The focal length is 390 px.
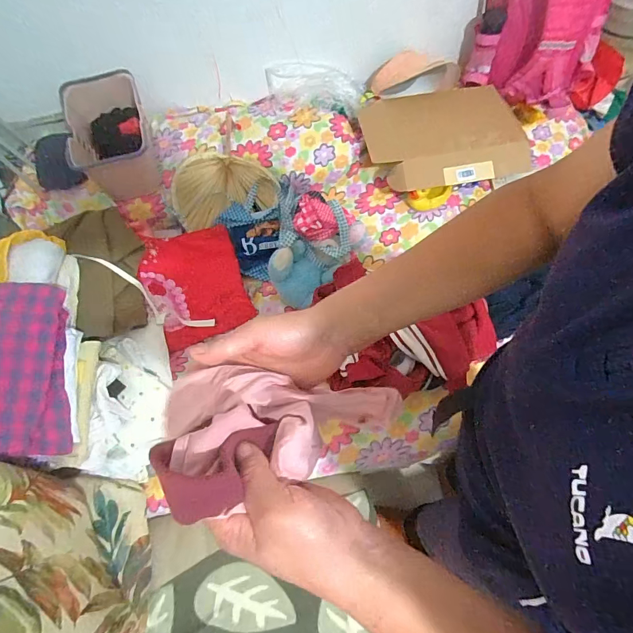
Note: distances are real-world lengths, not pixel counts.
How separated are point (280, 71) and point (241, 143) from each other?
0.799 ft

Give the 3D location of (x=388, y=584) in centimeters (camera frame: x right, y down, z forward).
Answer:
(4.0, 15.1, 22.0)

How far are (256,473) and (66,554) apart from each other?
66.1cm

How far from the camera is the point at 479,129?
3.681 feet

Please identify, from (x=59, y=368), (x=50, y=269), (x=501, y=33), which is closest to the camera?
(x=59, y=368)

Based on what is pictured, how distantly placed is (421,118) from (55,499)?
1.275 metres

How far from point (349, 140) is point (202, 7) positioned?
0.499 m

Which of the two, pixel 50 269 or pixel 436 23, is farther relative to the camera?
pixel 436 23

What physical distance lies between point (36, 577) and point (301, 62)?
1344 millimetres

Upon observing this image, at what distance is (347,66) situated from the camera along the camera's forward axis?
1.365m

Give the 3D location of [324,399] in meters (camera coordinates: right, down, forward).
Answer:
(0.006, 0.068, 0.321)

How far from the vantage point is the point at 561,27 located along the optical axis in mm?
1014

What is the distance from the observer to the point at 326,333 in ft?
1.059

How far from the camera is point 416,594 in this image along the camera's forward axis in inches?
8.66

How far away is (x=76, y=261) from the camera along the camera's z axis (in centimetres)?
92.2

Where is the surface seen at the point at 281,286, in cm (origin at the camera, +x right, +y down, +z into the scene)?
(-8.9, -7.4, 98.1)

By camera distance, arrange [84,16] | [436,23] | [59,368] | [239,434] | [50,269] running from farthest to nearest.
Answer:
[436,23], [84,16], [50,269], [59,368], [239,434]

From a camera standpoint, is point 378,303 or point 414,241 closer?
point 378,303

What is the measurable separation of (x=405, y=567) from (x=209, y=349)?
0.198 meters

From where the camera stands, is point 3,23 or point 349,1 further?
point 349,1

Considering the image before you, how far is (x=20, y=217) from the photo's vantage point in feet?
3.453

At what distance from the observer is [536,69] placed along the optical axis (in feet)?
3.564

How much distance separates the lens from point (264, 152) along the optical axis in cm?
112.0
